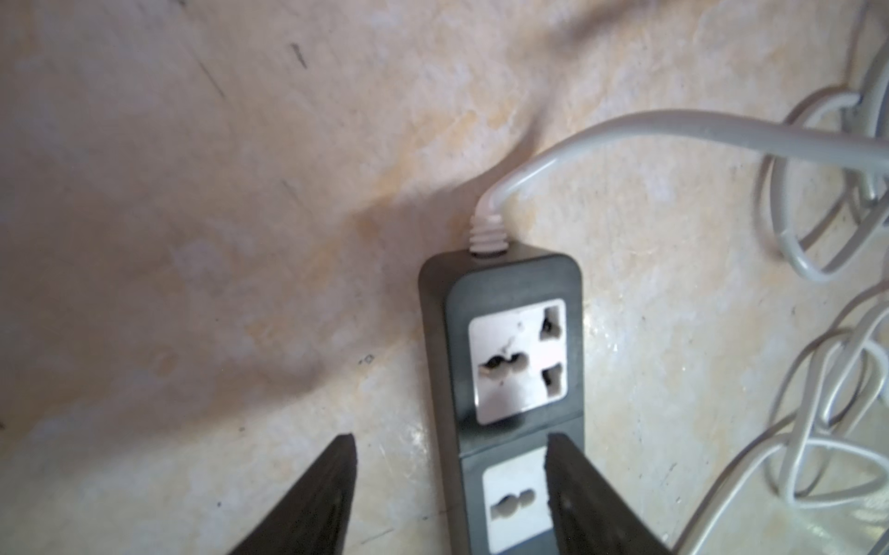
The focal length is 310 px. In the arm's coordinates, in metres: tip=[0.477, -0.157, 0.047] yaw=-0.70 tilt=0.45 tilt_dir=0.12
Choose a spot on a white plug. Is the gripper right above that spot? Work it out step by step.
White plug: pixel (516, 340)
Spot straight below the gripper: (447, 446)
Error right in the picture ≈ 0.022 m
Error up in the picture ≈ 0.030 m
Picture right, in the arm's axes = (cos(yaw), sin(yaw)) = (cos(-0.70), sin(-0.70)) = (0.765, -0.644)
Picture up, in the arm's axes = (-sin(yaw), cos(yaw)) = (0.644, 0.765)
Move = error right × picture right + error up × picture up = 0.022 × (0.765, -0.644) + 0.030 × (0.644, 0.765) = (0.036, 0.009) m
New position = tip + move = (0.477, -0.157) + (0.036, 0.009) = (0.513, -0.148) m
Distance to move = √(0.036² + 0.009²) = 0.037 m
Lined up (within 0.02 m)? 0.037 ≥ 0.02, so no
